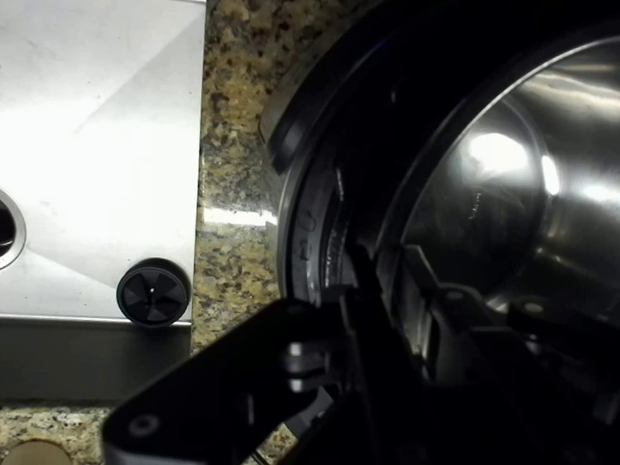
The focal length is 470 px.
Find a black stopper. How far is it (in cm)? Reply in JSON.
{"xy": [154, 292], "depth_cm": 56.3}
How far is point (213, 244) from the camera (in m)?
0.405
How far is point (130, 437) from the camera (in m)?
0.081
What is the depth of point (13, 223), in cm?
54.8
